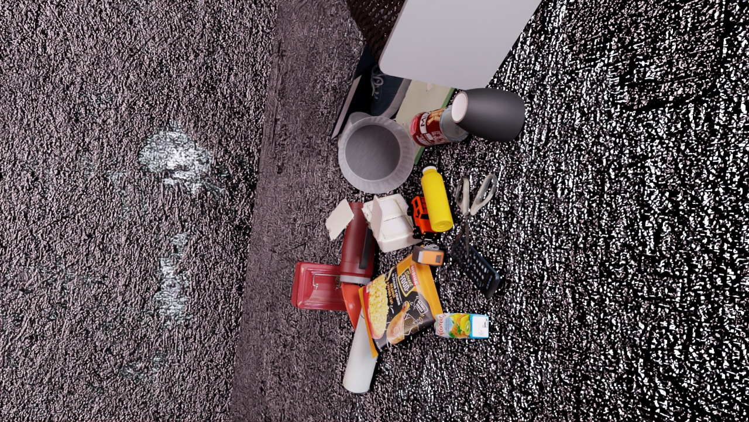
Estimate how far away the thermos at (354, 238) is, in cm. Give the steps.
Edge pixels: (362, 203), (352, 283)
Physical size across the view ~ 20.2 cm
Size in the image = sqrt((362 - 352)**2 + (283 - 203)**2) = 81 px
Focal length ~ 540 px
Depth = focal length * physical size / size in the image = 540 * 20.2 / 81 = 134.7 cm
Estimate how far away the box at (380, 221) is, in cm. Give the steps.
Edge pixels: (326, 228), (412, 219)
Physical size across the view ~ 18.1 cm
Size in the image = sqrt((412 - 326)**2 + (228 - 219)**2) = 86 px
Depth = focal length * physical size / size in the image = 540 * 18.1 / 86 = 113.7 cm
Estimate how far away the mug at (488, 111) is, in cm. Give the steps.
Edge pixels: (451, 114), (525, 114)
Physical size across the view ~ 12.3 cm
Size in the image = 525 - 451 = 74 px
Depth = focal length * physical size / size in the image = 540 * 12.3 / 74 = 89.8 cm
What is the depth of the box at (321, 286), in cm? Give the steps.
Edge pixels: (291, 301), (344, 301)
Physical size across the view ~ 14.4 cm
Size in the image = 344 - 291 = 53 px
Depth = focal length * physical size / size in the image = 540 * 14.4 / 53 = 146.7 cm
